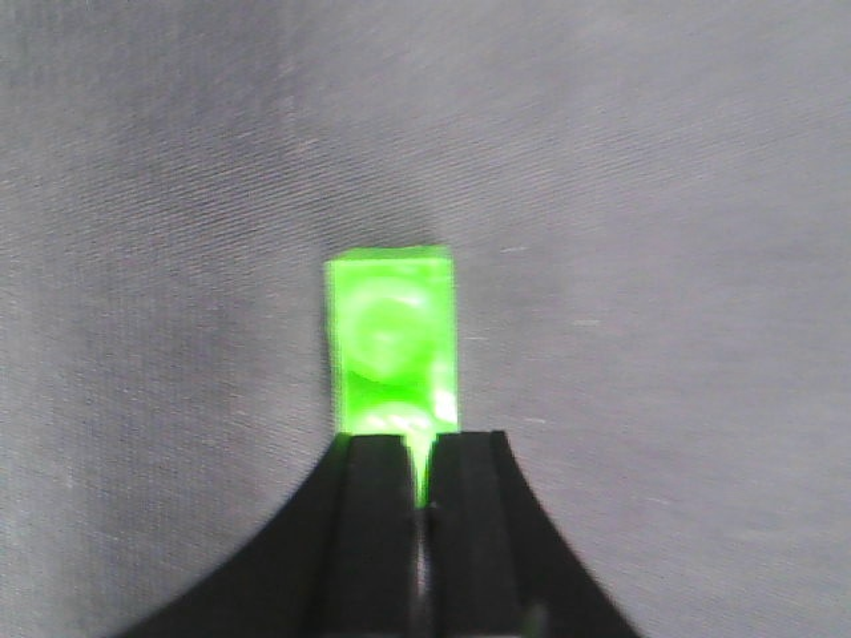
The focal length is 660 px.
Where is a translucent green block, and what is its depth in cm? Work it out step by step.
Pixel: (391, 295)
Endpoints: (334, 378), (455, 373)
Span in pixels = √((455 - 334)² + (378 - 373)²) = 121 px
Real span ≈ 3.5 cm
Distance from the camera = focal length × real span / span in pixels = 660 × 3.5 / 121 = 19.1 cm
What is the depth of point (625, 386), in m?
0.20
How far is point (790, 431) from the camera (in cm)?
19.9
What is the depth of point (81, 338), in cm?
20.5
